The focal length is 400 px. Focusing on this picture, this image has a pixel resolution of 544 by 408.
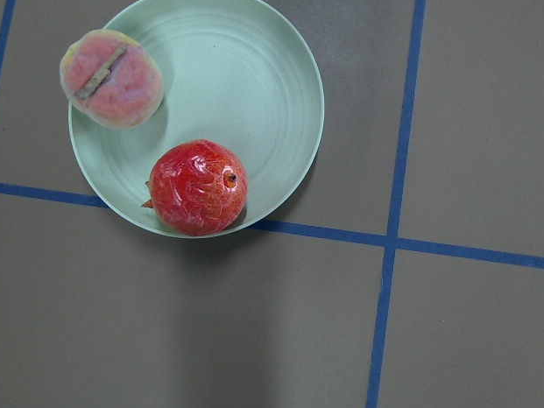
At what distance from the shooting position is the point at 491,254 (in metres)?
0.372

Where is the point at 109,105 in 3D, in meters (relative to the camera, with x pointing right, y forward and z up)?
(-0.131, 0.323, 0.079)

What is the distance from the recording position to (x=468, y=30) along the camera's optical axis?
1.265ft

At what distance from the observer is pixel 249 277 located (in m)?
0.380

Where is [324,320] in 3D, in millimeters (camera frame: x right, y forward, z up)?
(48, 375, -107)

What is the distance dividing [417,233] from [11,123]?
40.8 cm

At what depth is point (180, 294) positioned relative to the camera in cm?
38.1

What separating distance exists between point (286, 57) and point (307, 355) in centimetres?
27.6

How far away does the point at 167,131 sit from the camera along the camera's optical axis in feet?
1.265

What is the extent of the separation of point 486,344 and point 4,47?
54.6 centimetres

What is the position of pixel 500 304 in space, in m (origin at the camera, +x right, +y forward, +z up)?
(0.208, 0.369, -0.091)

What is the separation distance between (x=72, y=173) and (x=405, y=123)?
1.062 feet

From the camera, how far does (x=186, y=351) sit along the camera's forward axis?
37.7 cm

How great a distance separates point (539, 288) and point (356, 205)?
18.1cm

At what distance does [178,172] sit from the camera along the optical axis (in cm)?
31.0

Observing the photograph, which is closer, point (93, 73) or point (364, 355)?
point (93, 73)

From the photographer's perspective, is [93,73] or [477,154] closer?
[93,73]

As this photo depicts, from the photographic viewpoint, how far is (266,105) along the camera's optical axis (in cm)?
38.4

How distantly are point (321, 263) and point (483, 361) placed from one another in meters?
0.170

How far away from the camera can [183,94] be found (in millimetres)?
387
